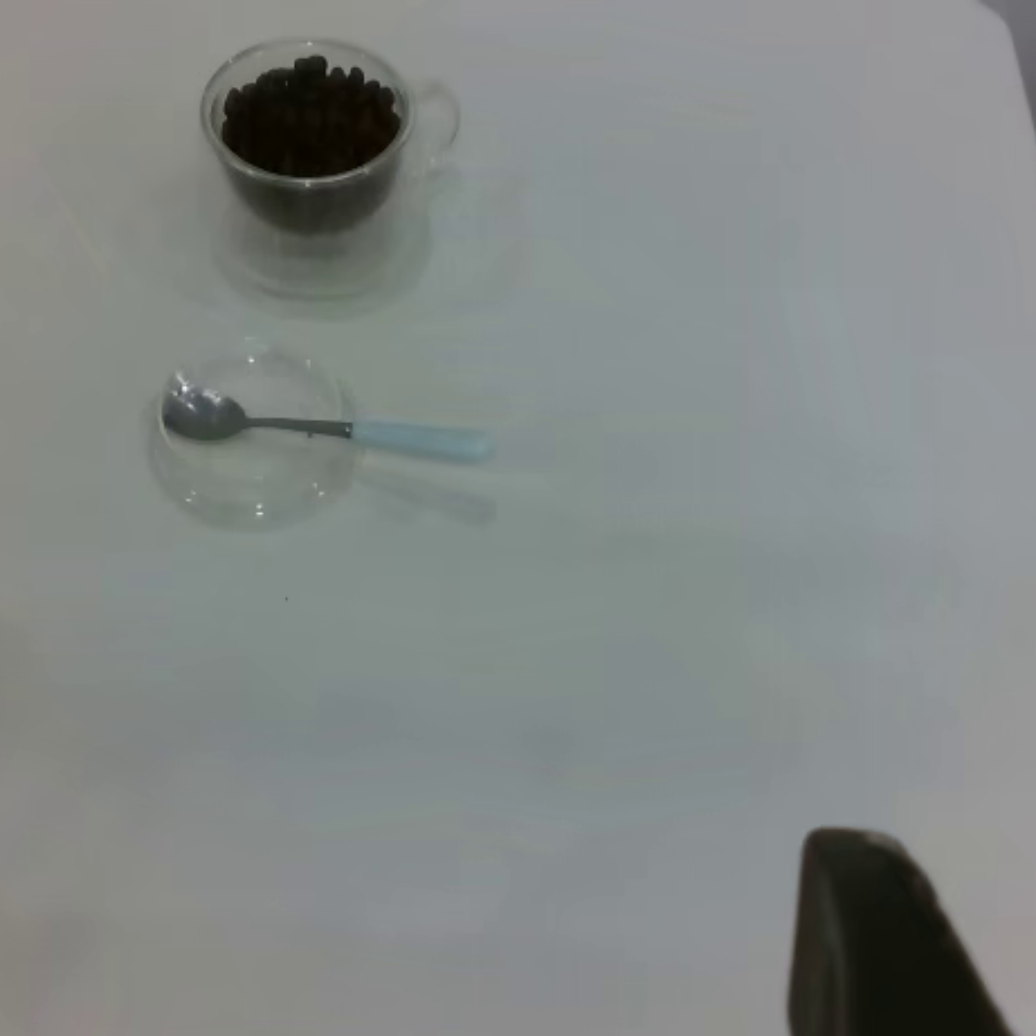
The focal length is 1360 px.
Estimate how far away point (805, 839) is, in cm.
47.7
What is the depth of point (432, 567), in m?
0.532
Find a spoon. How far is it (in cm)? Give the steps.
Pixel: (198, 414)
Edge pixels: (162, 402), (478, 462)
Size in the image = sqrt((478 - 162)**2 + (462 - 402)**2) = 322 px
True size ~ 13.2 cm
Depth = focal length * true size / size in the image = 1360 * 13.2 / 322 = 55.8 cm
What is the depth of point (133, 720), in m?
0.494
